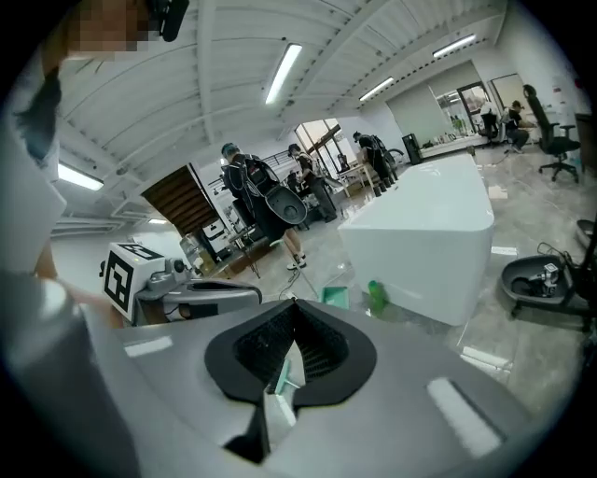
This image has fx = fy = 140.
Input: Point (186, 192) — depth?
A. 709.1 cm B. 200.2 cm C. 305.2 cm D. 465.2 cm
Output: C
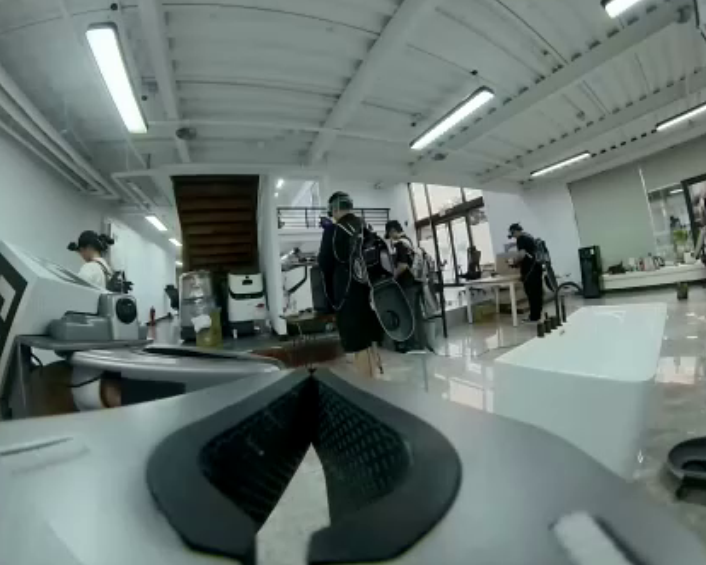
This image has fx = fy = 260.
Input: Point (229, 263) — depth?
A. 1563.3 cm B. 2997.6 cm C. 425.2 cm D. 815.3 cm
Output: C
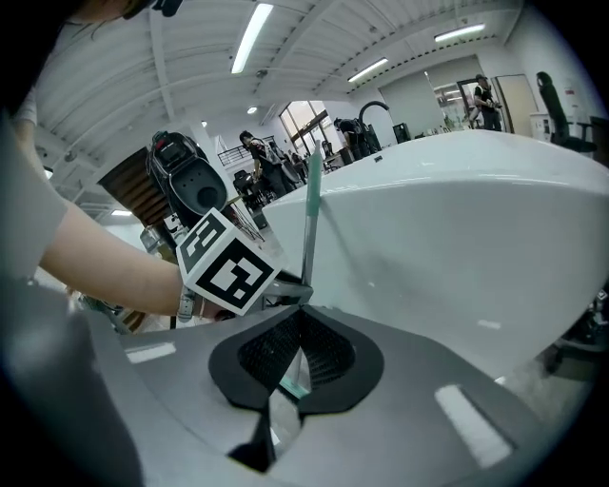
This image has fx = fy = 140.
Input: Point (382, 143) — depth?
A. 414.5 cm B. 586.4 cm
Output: A
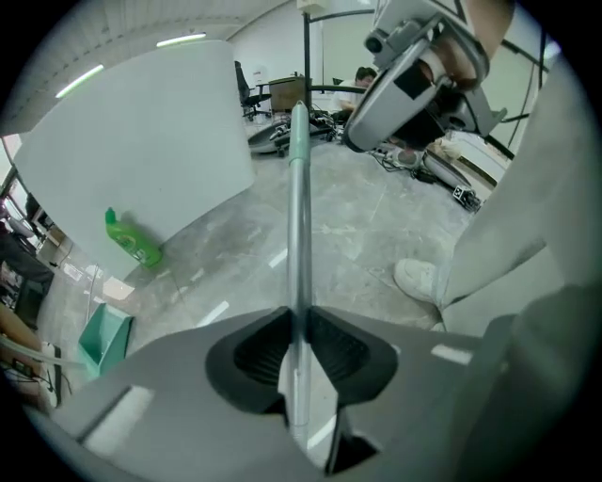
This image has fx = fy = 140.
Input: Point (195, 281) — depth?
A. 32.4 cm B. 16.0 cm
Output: A
